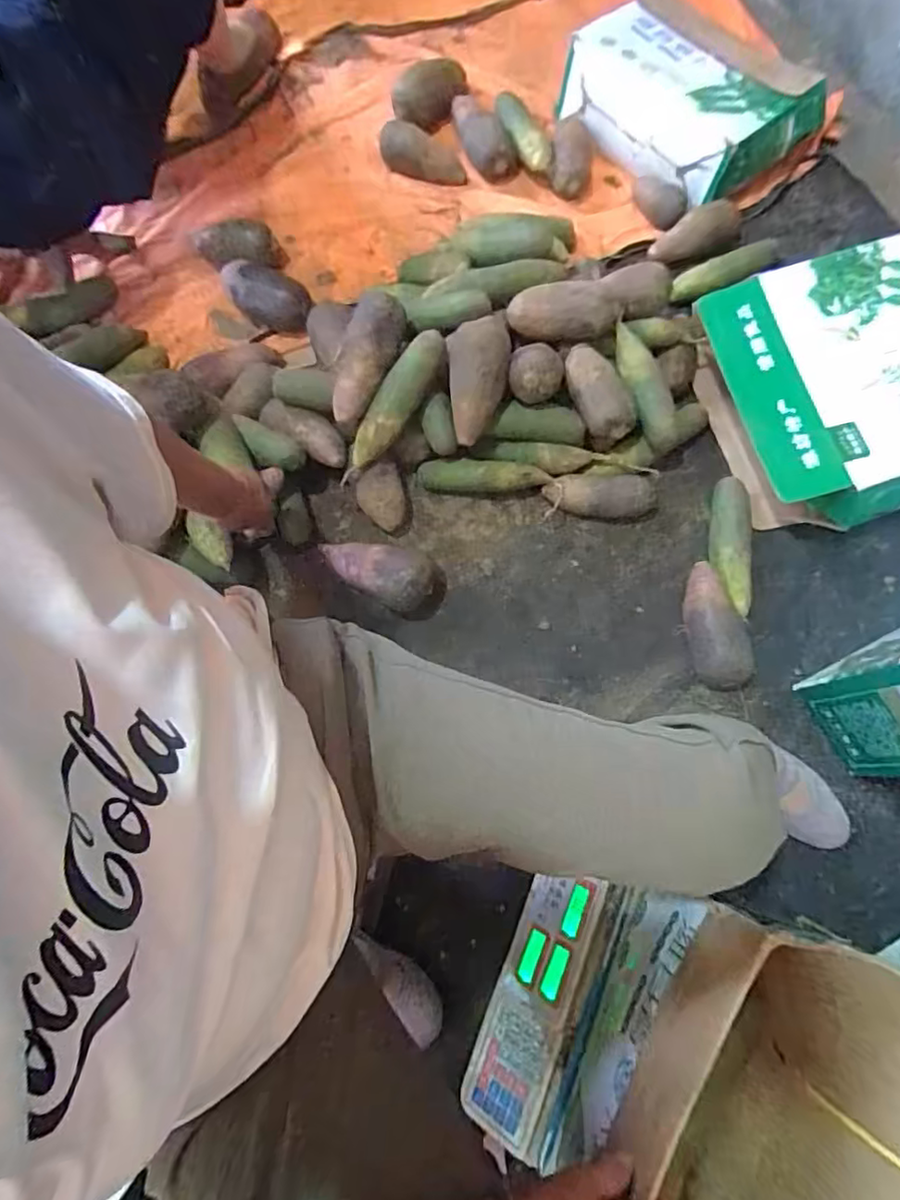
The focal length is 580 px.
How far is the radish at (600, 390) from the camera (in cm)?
83.9
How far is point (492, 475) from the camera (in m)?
0.857
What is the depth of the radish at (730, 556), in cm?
85.3
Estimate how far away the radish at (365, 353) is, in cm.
80.2
